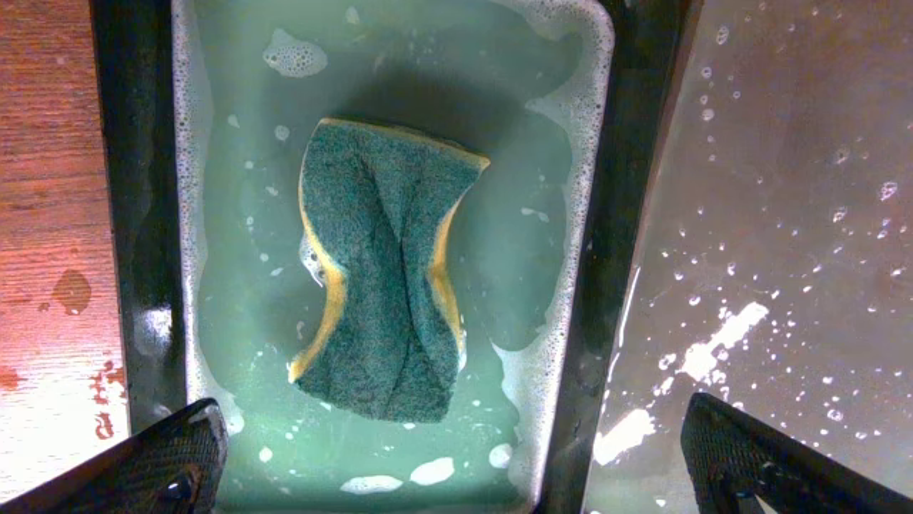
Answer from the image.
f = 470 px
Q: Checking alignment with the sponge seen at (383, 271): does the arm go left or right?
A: left
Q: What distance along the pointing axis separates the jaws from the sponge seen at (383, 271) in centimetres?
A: 9 cm
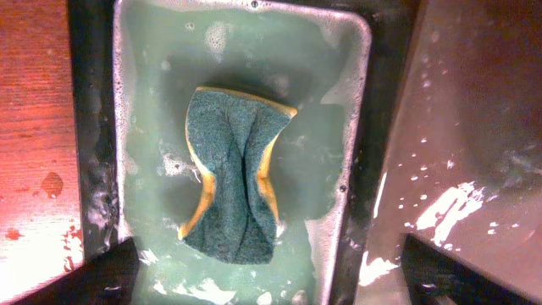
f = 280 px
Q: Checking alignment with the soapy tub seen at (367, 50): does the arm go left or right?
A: right
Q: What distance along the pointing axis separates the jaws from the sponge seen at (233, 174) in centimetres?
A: 9 cm
